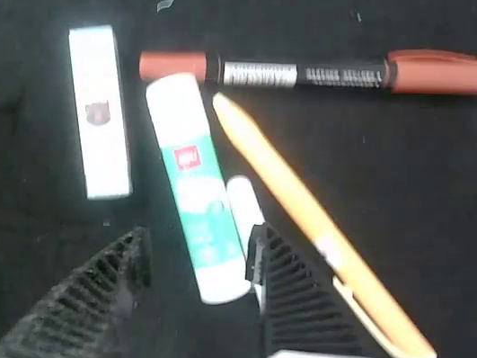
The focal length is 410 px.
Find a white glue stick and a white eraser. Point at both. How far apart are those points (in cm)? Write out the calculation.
White glue stick: at (194, 210), depth ≈ 15.1 cm
White eraser: at (100, 112), depth ≈ 15.2 cm
Difference across the image ≈ 5.1 cm
Depth difference = 15.2 - 15.1 = 0.1 cm
Straight-line distance = √(difference across the image² + depth difference²) = √(5.1² + 0.1²) = 5.1 cm
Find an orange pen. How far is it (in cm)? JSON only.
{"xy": [306, 219], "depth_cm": 15.9}
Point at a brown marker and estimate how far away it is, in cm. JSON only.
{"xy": [306, 70], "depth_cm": 16.6}
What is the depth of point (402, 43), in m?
0.166
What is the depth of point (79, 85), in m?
0.151
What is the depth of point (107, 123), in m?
0.152
